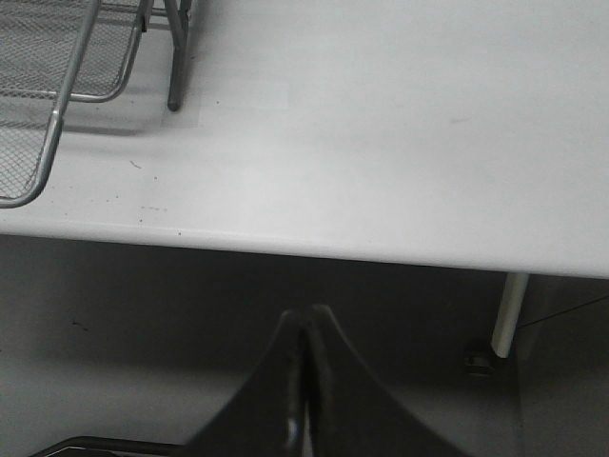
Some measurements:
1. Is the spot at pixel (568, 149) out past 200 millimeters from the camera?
yes
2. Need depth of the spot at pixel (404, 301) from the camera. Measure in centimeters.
roughly 108.8 centimeters
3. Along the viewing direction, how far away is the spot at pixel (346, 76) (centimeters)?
roughly 42.0 centimeters
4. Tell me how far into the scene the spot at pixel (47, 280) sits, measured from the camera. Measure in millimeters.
roughly 1101 millimeters
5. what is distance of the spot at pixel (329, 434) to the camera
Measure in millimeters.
roughly 64 millimeters
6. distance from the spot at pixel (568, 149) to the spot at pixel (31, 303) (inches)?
roughly 43.9 inches
